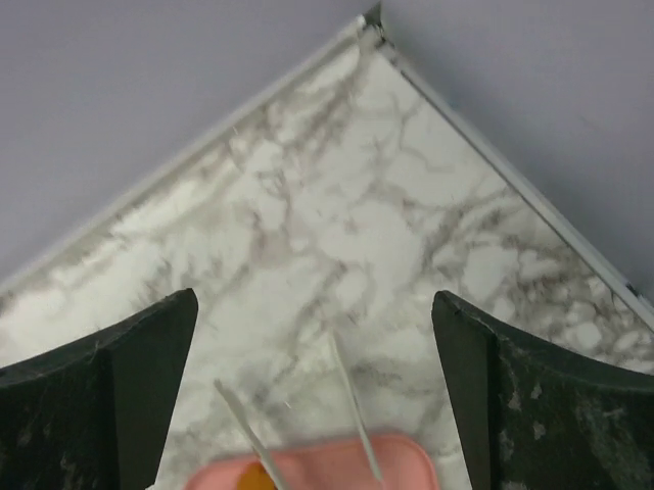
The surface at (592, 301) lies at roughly 349 mm from the camera.
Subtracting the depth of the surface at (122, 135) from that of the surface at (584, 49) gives -109 mm.
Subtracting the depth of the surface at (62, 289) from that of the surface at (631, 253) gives -66 mm.
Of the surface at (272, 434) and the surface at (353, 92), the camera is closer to the surface at (272, 434).
